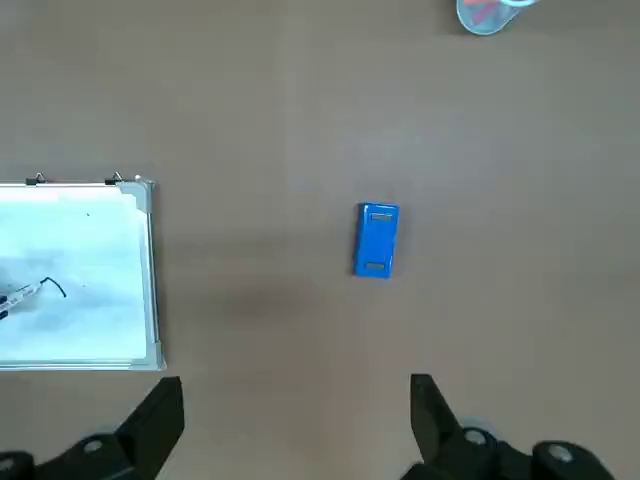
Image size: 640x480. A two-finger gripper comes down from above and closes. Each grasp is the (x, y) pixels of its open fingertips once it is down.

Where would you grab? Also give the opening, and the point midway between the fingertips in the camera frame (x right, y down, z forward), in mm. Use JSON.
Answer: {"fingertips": [[349, 236], [398, 241]], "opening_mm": 75, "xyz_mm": [80, -4, 587]}

